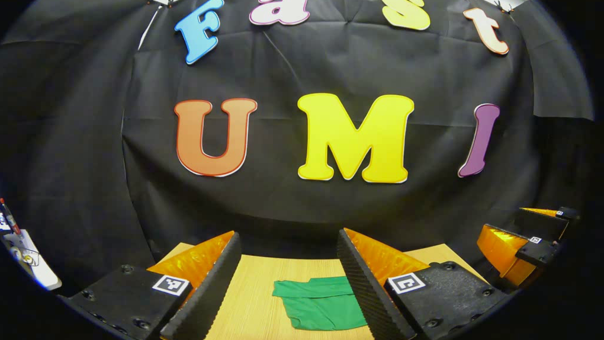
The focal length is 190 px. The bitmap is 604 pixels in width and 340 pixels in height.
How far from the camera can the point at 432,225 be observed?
0.572 metres

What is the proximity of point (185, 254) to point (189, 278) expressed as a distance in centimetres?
2.7

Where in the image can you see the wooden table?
[262, 324]

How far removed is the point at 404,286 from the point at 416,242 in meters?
0.727

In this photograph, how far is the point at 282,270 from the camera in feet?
1.742

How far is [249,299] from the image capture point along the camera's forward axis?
380mm

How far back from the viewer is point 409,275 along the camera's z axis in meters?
0.069

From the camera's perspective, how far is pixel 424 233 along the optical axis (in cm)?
58.5

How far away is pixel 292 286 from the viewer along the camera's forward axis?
1.469 ft

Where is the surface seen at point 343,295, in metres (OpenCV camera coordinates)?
(0.121, 0.393, 0.406)

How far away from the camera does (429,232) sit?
1.893 feet

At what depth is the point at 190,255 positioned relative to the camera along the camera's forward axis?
0.096m

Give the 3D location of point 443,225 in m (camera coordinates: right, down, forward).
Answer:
(0.549, 0.252, 0.551)
